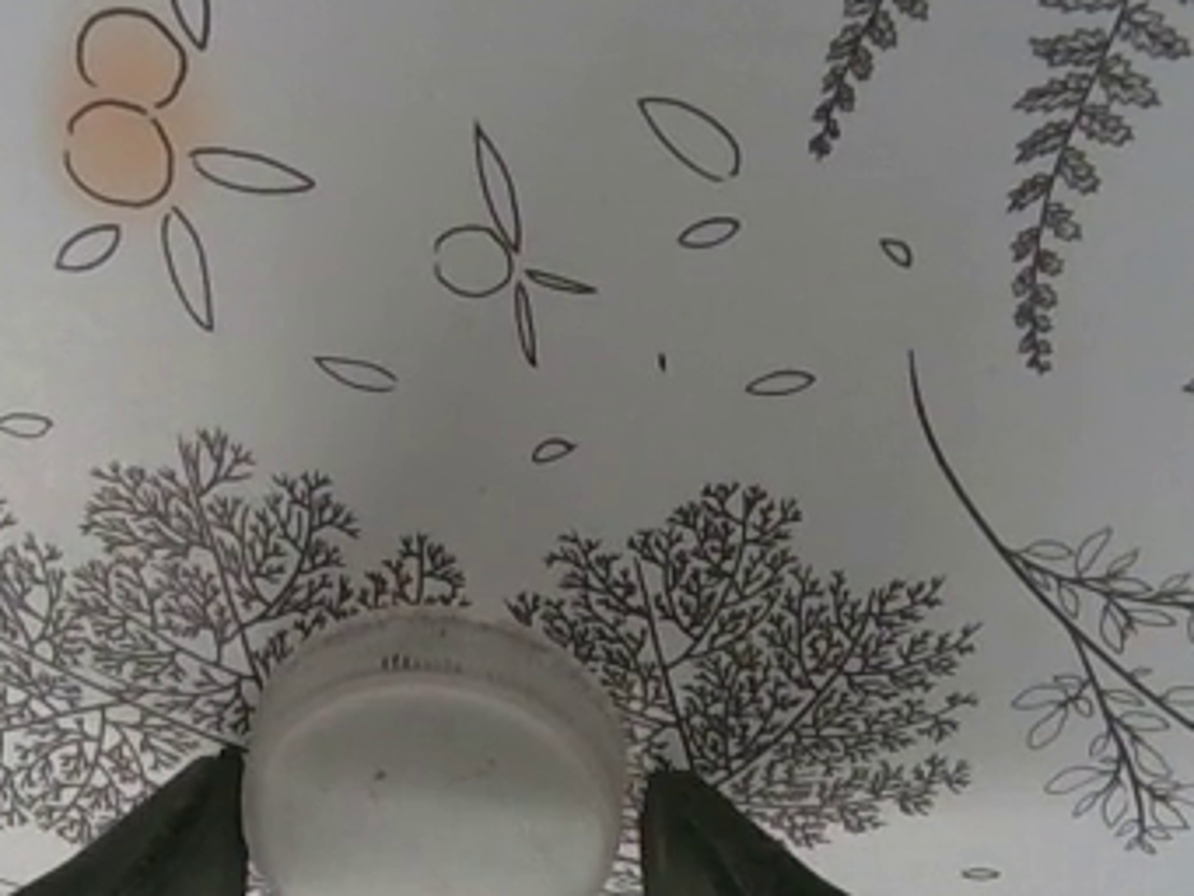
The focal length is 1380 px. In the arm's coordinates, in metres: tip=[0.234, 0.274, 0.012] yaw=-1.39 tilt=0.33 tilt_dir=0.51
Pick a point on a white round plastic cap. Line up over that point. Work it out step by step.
White round plastic cap: pixel (432, 796)
Where the gripper would land: (442, 790)
Gap right in the image ≈ 0.001 m
Gap up in the image ≈ 0.010 m
Image right, in the arm's axes = (cos(yaw), sin(yaw)) = (cos(-1.39), sin(-1.39)) = (0.180, -0.984)
Image up, in the arm's axes = (-sin(yaw), cos(yaw)) = (0.984, 0.180)
Move = gap right × image right + gap up × image up = 0.001 × (0.180, -0.984) + 0.010 × (0.984, 0.180) = (0.010, 0.001) m
Goal = tip + move = (0.234, 0.274) + (0.010, 0.001) = (0.244, 0.275) m
Length of the move = √(0.010² + 0.001²) = 0.010 m
Lined up before moving (within 0.02 m)? 0.010 < 0.02, so yes
